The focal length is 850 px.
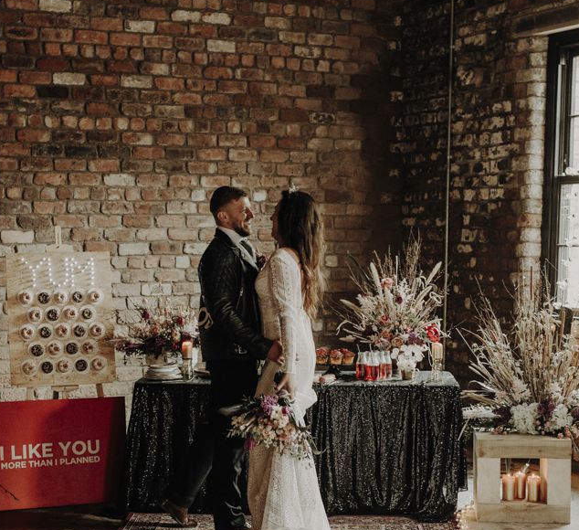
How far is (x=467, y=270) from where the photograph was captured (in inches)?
239

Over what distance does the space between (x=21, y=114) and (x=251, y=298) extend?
2614 millimetres

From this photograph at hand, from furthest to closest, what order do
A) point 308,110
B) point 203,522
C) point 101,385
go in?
point 308,110 → point 101,385 → point 203,522

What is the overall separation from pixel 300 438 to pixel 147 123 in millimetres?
3007

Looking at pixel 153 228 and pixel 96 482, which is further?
pixel 153 228

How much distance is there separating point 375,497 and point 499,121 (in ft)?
9.02

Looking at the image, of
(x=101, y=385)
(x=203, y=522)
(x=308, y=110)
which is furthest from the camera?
(x=308, y=110)

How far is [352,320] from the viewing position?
650cm

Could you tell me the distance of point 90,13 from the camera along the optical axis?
5.88 meters

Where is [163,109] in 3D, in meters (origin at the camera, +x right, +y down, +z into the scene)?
(-0.88, -1.10, 6.04)

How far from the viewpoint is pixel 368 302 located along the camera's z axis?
4772 millimetres

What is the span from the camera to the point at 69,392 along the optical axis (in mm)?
5860

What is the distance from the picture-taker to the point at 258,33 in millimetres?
6204

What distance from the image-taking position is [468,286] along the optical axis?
6.05m

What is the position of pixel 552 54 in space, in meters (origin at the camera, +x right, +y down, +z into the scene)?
(1.73, -1.39, 5.61)

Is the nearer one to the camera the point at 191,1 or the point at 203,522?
the point at 203,522

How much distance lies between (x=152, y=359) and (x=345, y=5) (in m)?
3.18

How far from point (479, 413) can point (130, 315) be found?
2561 millimetres

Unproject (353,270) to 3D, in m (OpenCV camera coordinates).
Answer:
(0.49, 0.04, 6.49)

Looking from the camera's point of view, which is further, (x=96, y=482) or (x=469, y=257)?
(x=469, y=257)

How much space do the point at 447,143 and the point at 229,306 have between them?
2766 millimetres

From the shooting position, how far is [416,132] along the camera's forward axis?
6412 mm

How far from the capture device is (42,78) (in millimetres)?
5821
